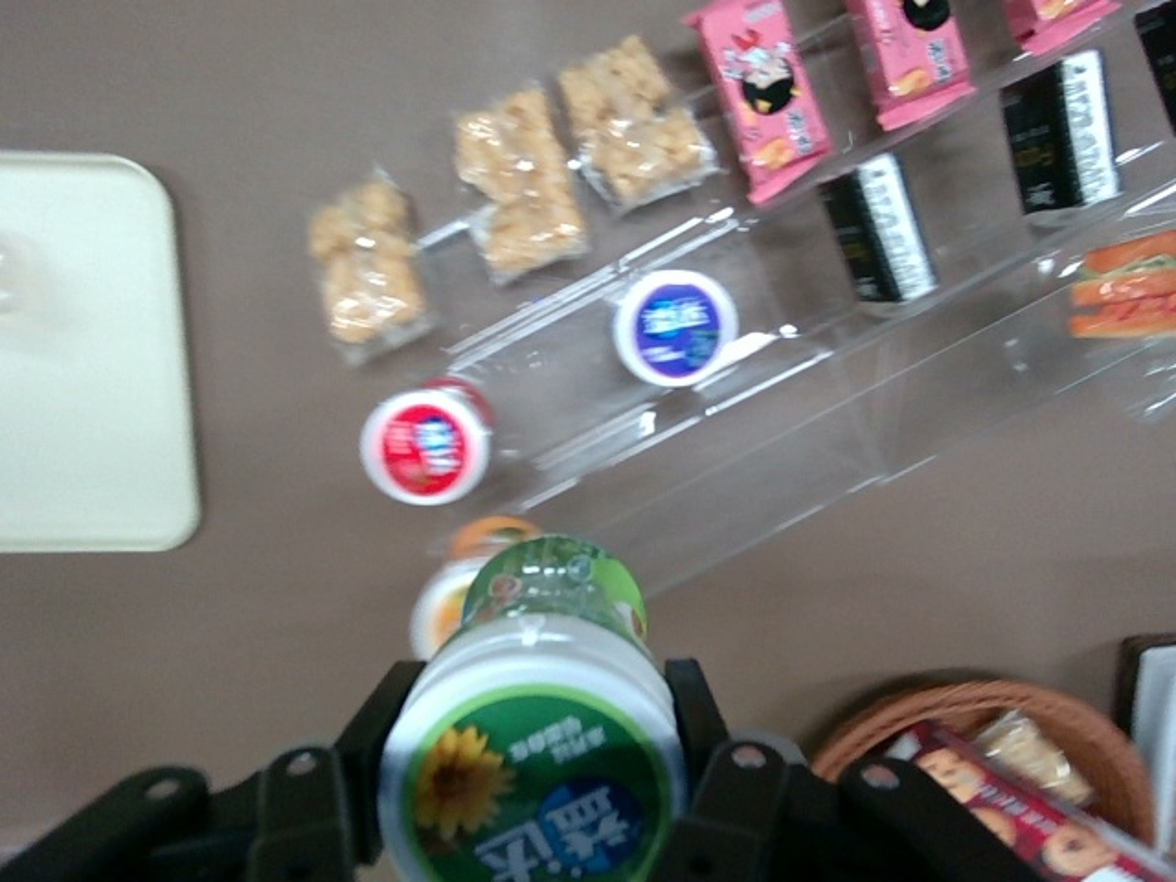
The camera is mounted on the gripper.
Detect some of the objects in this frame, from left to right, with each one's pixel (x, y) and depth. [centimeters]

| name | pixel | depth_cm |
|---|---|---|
| white tray | [96, 423] | 48.7 |
| blue label white jar | [673, 327] | 33.3 |
| pink snack package | [778, 129] | 42.0 |
| pink snack package | [914, 50] | 41.5 |
| brown wicker basket | [1092, 743] | 52.3 |
| packaged sandwich | [1127, 289] | 33.7 |

